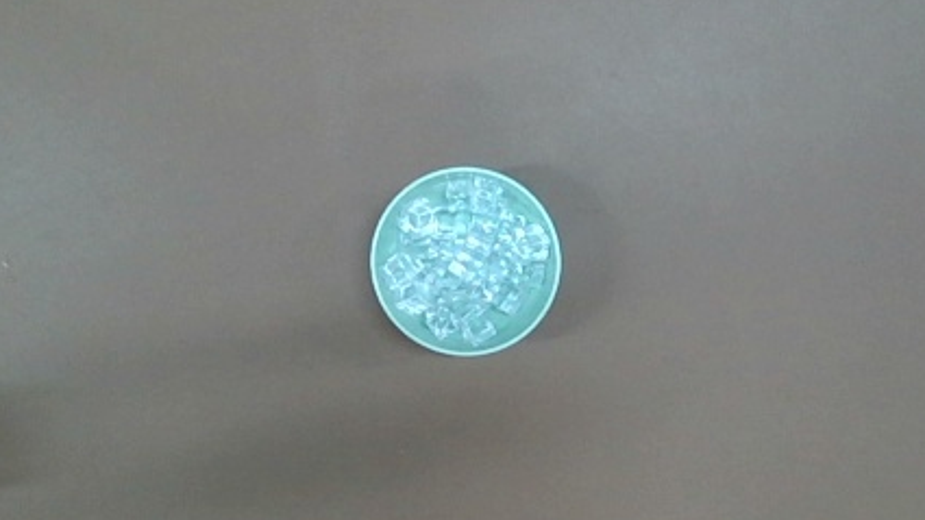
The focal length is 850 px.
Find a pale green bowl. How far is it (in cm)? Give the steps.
Position in the image: (519, 325)
Edges: (371, 262), (560, 262)
Span in the image = 560 − 371 = 189 px
True span ≈ 13.5 cm
Depth = focal length × true span / span in the image = 850 × 13.5 / 189 = 60.7 cm
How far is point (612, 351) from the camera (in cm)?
65.4
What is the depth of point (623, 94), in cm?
63.4
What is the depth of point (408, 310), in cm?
60.8
